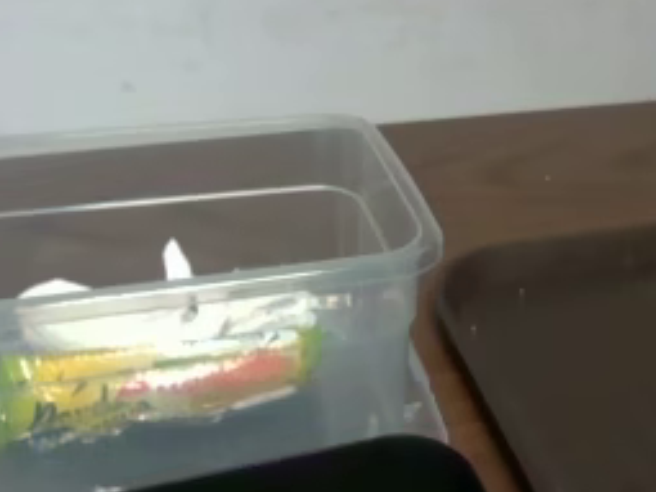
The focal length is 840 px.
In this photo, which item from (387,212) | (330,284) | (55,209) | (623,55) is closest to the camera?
(330,284)

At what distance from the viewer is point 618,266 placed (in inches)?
17.42

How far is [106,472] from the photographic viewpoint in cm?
28.9

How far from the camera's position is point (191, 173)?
0.37 meters

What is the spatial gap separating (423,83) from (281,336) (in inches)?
15.02

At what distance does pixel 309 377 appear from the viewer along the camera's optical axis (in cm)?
28.6

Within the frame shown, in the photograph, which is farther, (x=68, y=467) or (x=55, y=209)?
(x=55, y=209)

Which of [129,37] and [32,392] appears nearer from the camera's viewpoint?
[32,392]

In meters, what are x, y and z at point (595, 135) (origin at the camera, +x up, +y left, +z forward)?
(0.083, -0.201, 0.608)

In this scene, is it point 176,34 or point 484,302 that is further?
point 176,34

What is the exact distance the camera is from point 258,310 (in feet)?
0.88

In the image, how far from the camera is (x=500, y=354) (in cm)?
38.3

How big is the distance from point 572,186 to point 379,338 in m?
0.29

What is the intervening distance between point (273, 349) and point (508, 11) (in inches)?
16.22

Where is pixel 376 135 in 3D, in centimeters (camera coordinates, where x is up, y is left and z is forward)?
(4.6, -2.2, 35.2)

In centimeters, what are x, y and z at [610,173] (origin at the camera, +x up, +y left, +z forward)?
(4.9, -19.4, 55.1)

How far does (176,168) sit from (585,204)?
26.5 cm

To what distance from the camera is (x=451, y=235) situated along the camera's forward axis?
0.48 meters

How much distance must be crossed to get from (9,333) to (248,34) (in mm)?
364

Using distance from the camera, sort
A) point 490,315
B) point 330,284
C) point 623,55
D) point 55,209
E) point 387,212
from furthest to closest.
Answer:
1. point 623,55
2. point 490,315
3. point 55,209
4. point 387,212
5. point 330,284

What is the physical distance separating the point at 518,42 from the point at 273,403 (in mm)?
417

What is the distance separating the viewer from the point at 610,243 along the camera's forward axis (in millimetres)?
451

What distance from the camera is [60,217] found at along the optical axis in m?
0.37
